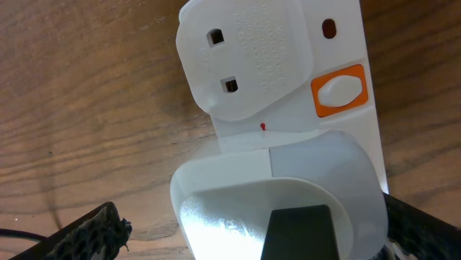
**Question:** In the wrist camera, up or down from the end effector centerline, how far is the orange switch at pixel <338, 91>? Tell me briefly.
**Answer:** 0.047 m up in the wrist view.

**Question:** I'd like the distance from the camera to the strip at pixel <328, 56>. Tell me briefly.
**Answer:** Maybe 0.085 m.

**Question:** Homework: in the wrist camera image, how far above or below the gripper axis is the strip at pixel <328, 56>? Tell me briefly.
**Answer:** Around 0.060 m up, I think.

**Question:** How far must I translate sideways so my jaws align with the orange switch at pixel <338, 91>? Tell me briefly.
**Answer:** 0.042 m to the right or so.

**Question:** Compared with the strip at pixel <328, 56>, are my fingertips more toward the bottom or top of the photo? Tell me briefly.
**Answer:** The fingertips are closer to the bottom edge than the strip at pixel <328, 56>.

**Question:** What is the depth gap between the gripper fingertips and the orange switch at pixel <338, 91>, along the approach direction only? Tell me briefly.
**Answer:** 0.014 m or so.

